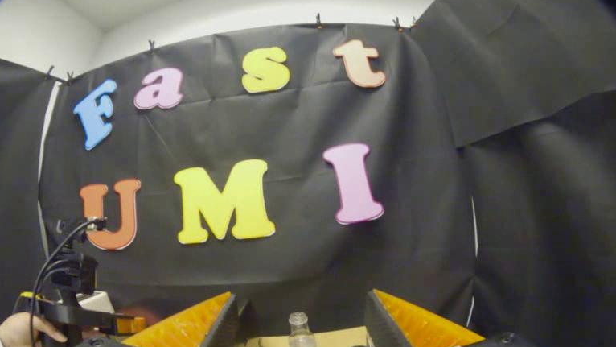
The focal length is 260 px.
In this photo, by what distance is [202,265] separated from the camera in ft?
2.617

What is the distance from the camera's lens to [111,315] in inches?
11.60

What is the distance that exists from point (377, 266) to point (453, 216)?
0.358 meters

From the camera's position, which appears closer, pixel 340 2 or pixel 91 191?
pixel 91 191

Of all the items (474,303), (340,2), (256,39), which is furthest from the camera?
(340,2)

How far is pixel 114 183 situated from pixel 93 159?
181 millimetres

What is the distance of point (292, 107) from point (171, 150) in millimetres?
494

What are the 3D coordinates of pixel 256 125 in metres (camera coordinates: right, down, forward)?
(-0.188, -0.200, 0.929)

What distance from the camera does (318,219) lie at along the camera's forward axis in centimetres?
86.0

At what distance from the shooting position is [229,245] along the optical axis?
82.7 centimetres

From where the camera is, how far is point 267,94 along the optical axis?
96.1cm

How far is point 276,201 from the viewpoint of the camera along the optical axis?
2.873 ft

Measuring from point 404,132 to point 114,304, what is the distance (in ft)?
4.663

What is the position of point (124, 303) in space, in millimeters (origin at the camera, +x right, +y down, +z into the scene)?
(-737, 570, 719)

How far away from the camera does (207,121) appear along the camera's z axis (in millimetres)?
925

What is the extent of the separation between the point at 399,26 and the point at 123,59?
4.513 ft

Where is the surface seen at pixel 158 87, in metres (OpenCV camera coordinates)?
(-0.635, -0.440, 0.936)

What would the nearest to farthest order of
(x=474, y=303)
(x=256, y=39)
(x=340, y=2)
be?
(x=474, y=303) < (x=256, y=39) < (x=340, y=2)

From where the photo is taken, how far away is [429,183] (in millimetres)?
896

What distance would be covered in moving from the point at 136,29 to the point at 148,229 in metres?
1.312

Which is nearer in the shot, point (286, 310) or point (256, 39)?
point (286, 310)

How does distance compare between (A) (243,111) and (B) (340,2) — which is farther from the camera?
(B) (340,2)

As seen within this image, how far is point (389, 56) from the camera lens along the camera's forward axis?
100.7cm
